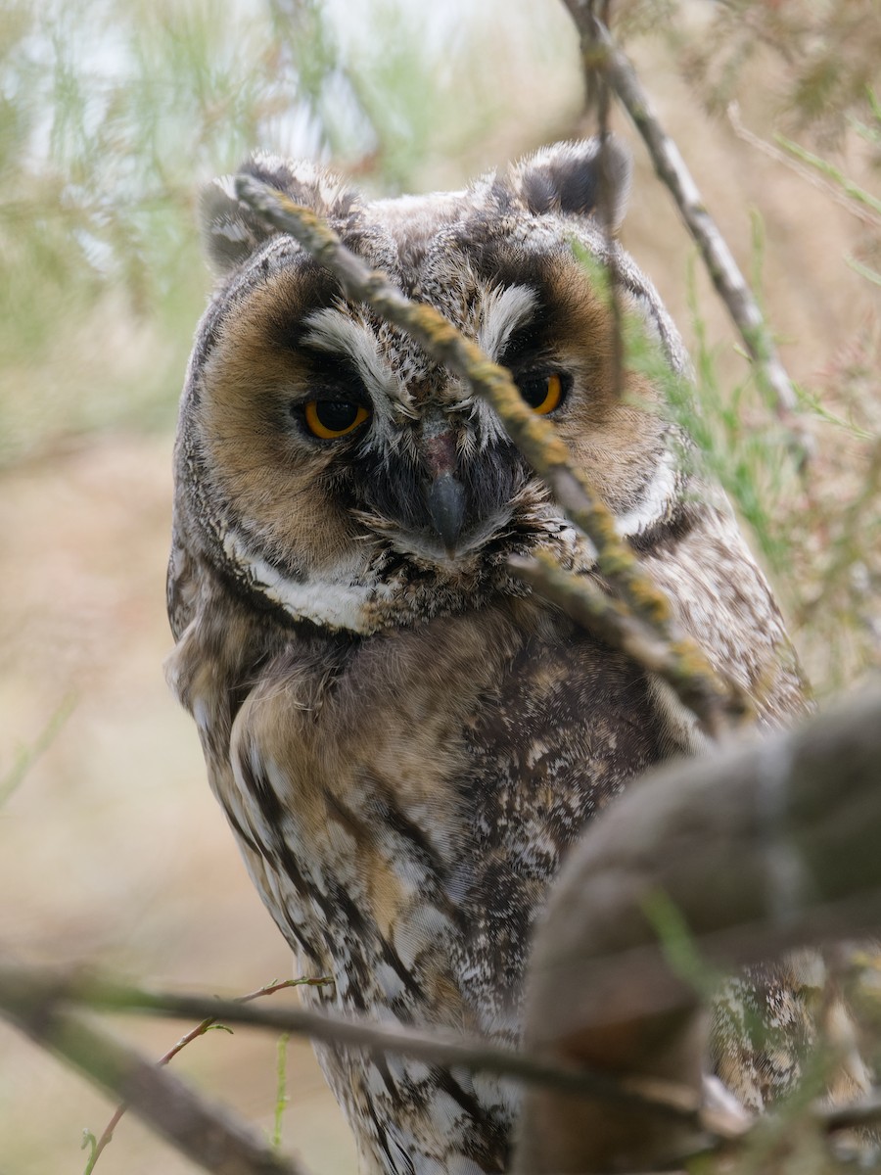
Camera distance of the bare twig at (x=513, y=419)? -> 34.6 centimetres.
